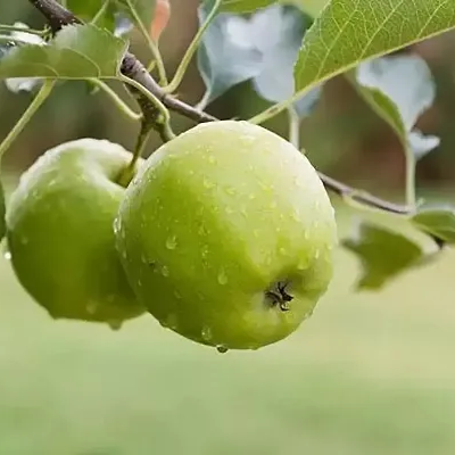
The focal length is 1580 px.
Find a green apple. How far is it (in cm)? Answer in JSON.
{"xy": [226, 237], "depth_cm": 47.2}
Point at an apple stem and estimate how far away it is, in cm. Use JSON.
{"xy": [137, 155], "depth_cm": 55.4}
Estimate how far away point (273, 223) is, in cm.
47.5
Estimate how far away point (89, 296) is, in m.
0.547
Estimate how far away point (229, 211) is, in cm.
47.3
